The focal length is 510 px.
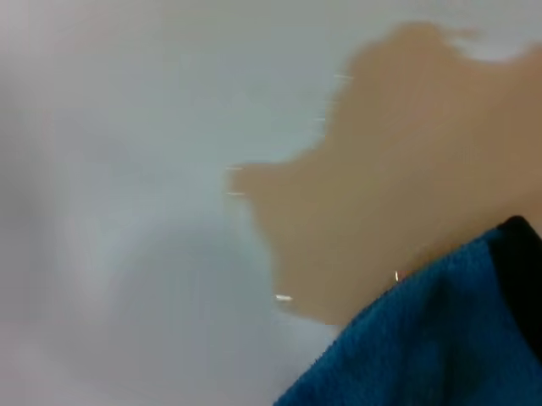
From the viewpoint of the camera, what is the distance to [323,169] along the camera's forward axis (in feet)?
0.642

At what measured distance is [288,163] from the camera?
19.9 centimetres

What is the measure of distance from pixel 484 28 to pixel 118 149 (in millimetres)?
151

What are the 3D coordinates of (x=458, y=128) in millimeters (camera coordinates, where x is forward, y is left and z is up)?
(190, -67, 28)

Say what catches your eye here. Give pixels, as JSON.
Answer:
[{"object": "blue rag", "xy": [441, 339]}]

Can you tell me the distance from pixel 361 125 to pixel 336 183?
0.024 meters

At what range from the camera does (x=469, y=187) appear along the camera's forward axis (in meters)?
0.186

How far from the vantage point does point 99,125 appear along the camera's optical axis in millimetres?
216

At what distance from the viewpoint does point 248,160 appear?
202 mm

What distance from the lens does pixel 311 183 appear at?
0.196 metres

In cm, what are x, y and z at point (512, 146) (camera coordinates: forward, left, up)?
(18.5, -8.5, 2.1)

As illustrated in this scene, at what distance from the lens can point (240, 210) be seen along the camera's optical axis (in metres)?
0.199

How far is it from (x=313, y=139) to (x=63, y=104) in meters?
0.109

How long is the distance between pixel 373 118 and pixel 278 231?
0.184 feet

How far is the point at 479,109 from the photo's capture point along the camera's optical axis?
0.622 ft
